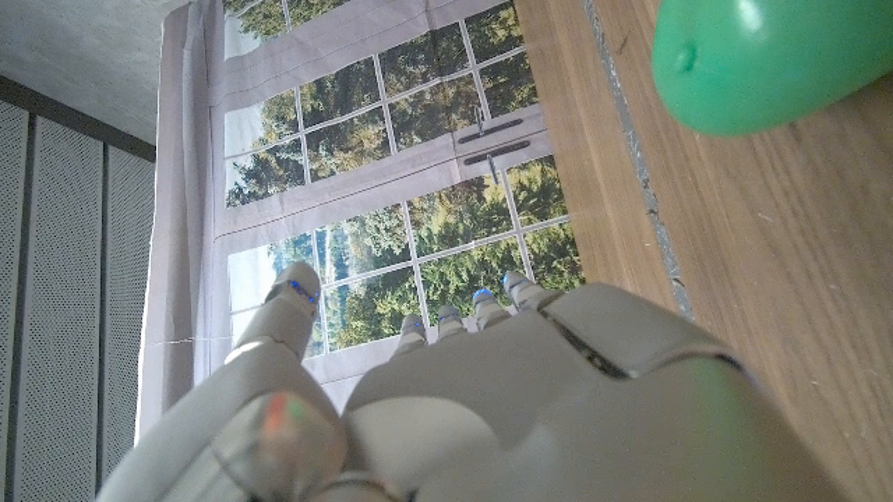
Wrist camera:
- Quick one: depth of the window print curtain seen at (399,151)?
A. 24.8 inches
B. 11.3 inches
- A
